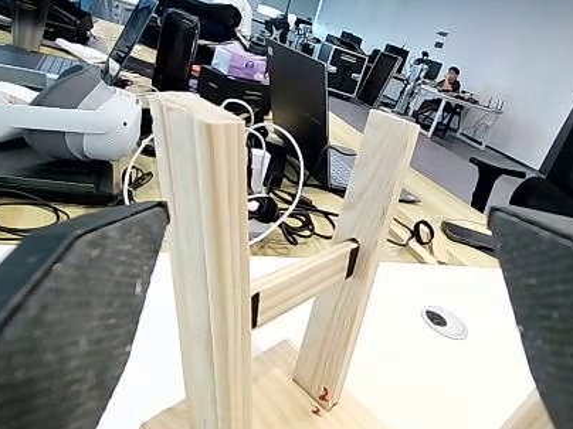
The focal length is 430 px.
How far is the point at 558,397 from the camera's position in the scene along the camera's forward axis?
0.223ft

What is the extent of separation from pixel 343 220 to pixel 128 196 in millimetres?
386

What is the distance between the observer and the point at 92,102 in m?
0.55

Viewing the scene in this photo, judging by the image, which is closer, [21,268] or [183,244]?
[21,268]

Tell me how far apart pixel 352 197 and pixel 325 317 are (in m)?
0.09

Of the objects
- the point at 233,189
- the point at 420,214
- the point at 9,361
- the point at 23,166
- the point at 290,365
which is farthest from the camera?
the point at 420,214

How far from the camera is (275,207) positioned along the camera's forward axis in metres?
0.58

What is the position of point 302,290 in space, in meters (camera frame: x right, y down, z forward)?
(0.009, 0.041, 0.234)

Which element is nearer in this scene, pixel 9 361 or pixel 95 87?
pixel 9 361

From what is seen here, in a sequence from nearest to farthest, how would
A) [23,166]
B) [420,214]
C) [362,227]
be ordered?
[362,227], [23,166], [420,214]

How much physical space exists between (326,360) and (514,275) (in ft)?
0.77

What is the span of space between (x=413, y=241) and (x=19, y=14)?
3.572 feet

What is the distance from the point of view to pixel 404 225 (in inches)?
31.09

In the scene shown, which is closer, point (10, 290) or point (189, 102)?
point (10, 290)

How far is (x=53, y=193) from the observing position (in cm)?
51.9

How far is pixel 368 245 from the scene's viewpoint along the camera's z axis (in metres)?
0.26

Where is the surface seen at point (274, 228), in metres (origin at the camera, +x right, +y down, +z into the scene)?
(-0.015, 0.018, 0.562)

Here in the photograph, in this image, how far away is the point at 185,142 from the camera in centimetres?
14.3

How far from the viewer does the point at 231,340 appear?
0.614 feet

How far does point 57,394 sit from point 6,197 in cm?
51.5

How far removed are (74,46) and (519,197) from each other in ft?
5.37

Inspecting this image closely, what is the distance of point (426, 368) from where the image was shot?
0.43 metres

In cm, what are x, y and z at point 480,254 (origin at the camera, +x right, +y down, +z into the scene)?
(36.3, 7.4, 77.6)
